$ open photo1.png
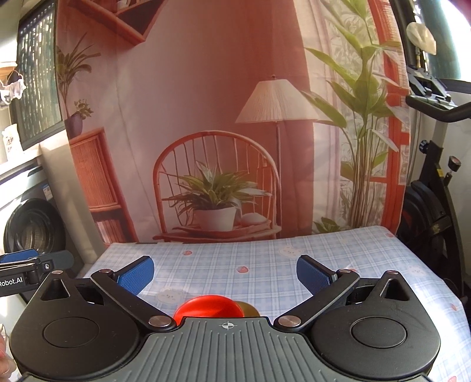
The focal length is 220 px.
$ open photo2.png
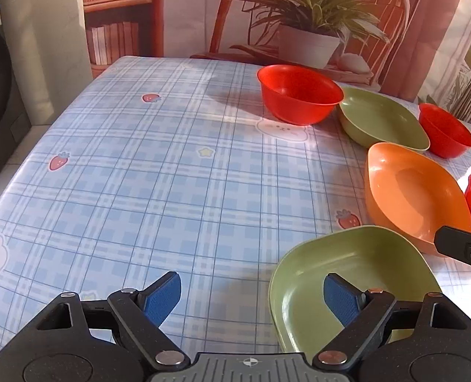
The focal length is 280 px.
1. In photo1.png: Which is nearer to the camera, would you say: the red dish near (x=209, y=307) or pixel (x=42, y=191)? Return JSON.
{"result": "red dish near (x=209, y=307)"}
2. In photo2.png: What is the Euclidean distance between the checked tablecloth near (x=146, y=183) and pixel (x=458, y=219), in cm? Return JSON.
{"result_cm": 35.5}
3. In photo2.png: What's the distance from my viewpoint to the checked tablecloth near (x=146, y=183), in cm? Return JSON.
{"result_cm": 26.5}
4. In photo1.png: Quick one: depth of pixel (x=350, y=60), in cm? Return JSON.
{"result_cm": 47.5}
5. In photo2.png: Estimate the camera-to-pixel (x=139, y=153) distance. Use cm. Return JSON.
{"result_cm": 29.3}
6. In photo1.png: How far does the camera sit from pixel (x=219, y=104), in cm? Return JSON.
{"result_cm": 58.1}
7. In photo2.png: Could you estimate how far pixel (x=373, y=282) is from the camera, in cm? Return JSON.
{"result_cm": 20.5}
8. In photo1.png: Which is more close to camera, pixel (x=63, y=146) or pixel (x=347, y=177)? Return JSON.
{"result": "pixel (x=347, y=177)"}
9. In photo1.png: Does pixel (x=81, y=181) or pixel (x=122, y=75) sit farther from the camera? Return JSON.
{"result": "pixel (x=81, y=181)"}
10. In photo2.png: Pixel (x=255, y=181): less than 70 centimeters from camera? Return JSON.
{"result": true}
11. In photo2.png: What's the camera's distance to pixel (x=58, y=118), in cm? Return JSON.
{"result_cm": 33.7}
